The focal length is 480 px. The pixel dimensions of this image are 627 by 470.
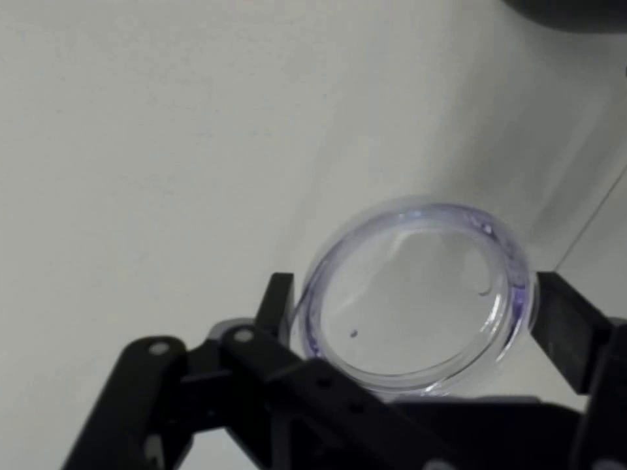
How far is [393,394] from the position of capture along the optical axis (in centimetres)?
17.8

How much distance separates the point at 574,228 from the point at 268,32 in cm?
20.4

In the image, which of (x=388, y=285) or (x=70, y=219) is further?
(x=388, y=285)

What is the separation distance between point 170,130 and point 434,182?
5.29 inches

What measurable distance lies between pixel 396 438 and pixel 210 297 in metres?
0.204

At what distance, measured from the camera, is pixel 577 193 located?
26.7 centimetres

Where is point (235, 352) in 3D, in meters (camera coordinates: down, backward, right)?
(0.027, -0.110, -0.018)

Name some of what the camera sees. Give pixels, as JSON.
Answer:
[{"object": "clear round lid", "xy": [411, 307]}]

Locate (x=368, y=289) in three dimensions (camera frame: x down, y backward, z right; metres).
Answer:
(0.032, -0.278, 0.032)

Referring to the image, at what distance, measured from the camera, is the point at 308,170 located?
0.782 ft

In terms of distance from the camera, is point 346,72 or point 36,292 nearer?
point 346,72

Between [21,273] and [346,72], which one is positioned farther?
[21,273]

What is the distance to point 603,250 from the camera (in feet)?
0.948

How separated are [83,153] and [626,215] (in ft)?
0.967

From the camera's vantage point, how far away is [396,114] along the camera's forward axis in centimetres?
23.1

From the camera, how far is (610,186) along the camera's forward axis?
0.879 ft

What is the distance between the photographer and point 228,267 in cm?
25.8

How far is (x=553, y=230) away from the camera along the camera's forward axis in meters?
0.276
